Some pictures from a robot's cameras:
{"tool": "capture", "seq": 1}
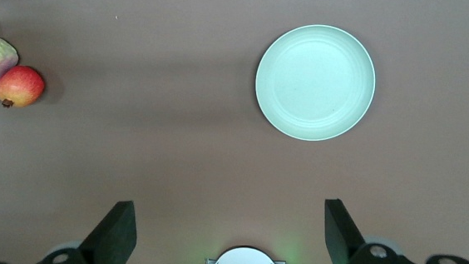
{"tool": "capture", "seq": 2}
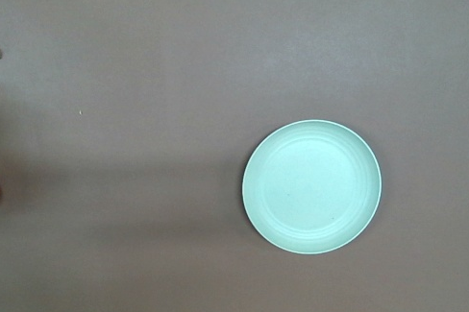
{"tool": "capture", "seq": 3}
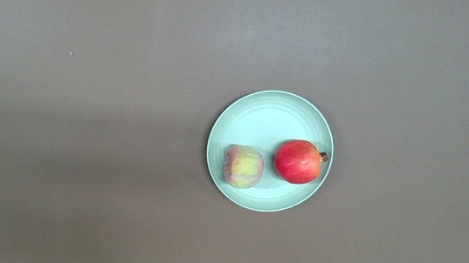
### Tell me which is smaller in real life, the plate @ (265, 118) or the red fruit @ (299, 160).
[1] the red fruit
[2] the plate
[1]

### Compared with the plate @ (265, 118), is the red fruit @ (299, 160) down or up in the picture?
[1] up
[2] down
[2]

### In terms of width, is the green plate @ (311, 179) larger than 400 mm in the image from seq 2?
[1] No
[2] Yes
[1]

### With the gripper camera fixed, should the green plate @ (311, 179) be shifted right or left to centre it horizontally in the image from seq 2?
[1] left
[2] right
[1]

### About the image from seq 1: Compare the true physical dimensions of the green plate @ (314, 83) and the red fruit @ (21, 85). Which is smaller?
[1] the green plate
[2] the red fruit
[2]

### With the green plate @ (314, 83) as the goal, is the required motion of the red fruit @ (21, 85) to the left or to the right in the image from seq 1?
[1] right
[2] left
[1]

